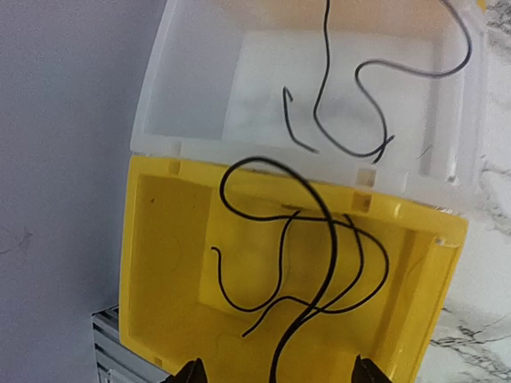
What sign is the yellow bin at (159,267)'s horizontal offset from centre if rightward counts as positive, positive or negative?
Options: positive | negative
negative
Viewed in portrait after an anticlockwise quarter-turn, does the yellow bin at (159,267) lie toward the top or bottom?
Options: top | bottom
bottom
